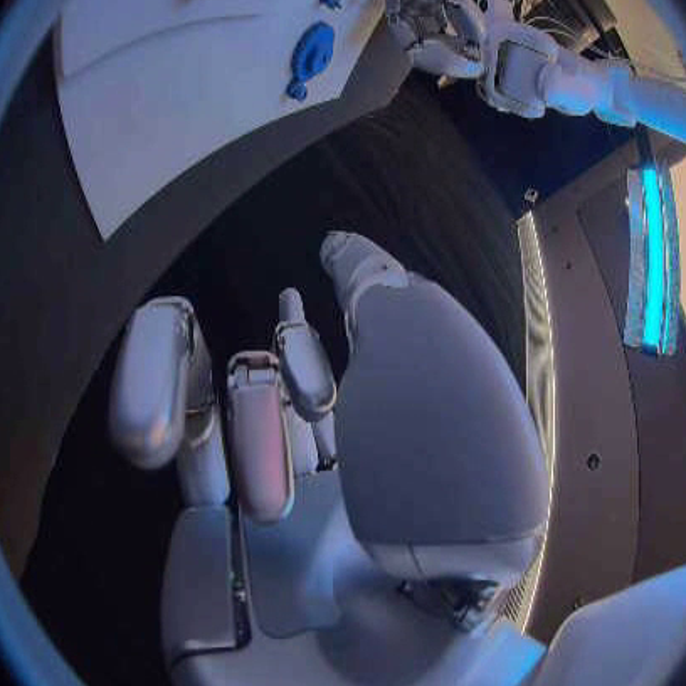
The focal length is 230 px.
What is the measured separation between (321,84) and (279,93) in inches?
3.74

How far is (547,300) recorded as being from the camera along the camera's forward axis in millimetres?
1556

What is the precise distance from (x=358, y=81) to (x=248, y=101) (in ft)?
1.044

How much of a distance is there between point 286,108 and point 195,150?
0.138 metres

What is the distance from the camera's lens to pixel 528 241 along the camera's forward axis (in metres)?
1.947

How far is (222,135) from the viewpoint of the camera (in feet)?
0.550

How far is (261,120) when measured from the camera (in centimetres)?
20.1

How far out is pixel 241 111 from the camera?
16.5 cm

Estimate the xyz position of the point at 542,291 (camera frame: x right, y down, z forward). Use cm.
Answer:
(191.6, -38.6, 162.8)

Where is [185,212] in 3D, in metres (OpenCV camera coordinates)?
(-0.171, -0.111, 0.194)

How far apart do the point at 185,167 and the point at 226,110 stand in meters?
0.056

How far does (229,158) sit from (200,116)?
0.277 feet

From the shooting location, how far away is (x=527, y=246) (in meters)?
1.948

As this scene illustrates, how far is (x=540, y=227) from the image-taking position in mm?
1815

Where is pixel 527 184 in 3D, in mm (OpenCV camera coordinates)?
(2151, -1492, 1836)

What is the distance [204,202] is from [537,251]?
2.836m

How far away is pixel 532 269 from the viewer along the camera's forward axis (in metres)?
1.809

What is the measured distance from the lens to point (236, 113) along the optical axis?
16.1 centimetres
